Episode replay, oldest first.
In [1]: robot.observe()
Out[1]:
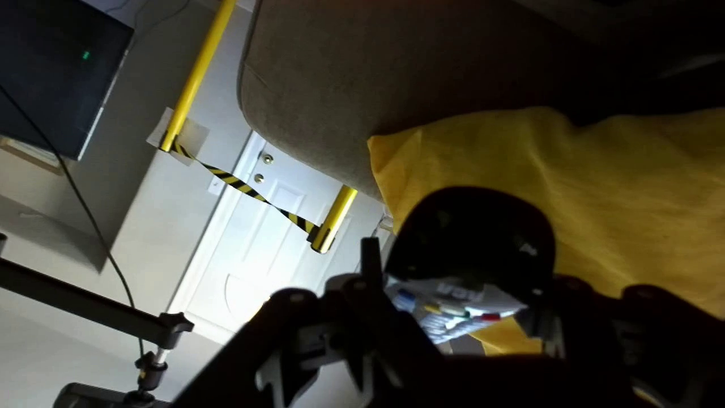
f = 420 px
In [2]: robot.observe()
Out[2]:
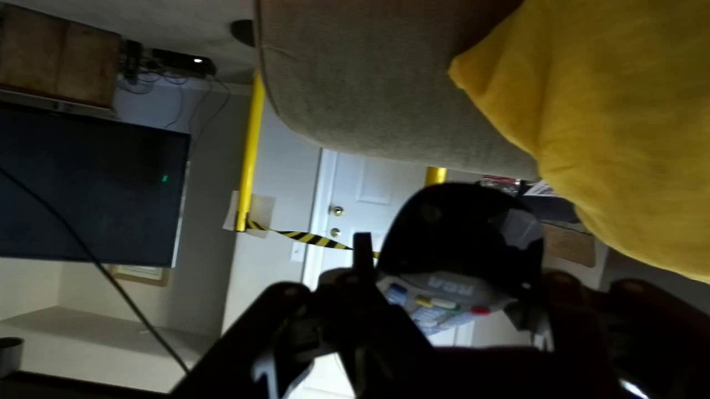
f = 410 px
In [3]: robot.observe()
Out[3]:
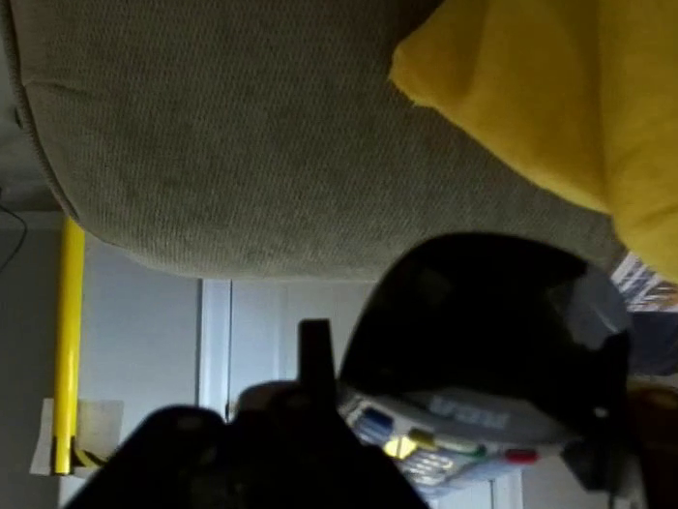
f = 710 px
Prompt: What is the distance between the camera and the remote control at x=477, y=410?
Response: Roughly 13.8 cm from the viewpoint.

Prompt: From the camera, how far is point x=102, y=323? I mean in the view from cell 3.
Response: Its depth is about 228.6 cm.

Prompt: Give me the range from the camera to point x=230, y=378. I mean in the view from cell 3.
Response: Estimated at 226.5 cm.

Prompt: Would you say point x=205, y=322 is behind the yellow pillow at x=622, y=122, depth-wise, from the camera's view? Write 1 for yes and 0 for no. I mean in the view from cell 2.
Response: 1

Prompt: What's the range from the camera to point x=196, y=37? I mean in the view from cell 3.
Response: 35.0 cm, roughly.

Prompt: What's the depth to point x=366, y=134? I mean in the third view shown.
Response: 35.9 cm from the camera.

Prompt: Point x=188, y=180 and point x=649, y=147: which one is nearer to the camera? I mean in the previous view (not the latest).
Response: Closer: point x=649, y=147

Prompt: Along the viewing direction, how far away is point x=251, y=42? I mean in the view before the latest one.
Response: Somewhere near 226.9 cm.

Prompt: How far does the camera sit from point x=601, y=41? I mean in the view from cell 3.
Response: 23.6 cm.

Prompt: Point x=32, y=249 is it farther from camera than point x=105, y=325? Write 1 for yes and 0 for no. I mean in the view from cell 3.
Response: 1

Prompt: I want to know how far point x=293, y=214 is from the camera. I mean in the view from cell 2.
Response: Around 243.0 cm.

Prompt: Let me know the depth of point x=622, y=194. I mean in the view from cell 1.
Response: 27.4 cm from the camera.

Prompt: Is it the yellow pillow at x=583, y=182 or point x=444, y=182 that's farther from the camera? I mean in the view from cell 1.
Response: It would be point x=444, y=182.

